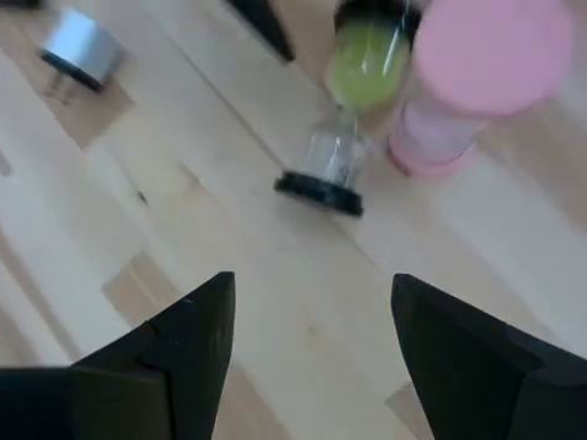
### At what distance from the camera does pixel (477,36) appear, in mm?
Roughly 119 mm from the viewpoint.

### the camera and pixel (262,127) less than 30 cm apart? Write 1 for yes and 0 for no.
1

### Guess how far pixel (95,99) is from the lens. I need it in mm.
Close to 246 mm.

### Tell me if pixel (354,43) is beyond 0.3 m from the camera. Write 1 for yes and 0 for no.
0

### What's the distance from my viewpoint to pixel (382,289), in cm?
It's about 21.3 cm away.

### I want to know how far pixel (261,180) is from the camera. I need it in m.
It's roughly 0.227 m from the lens.

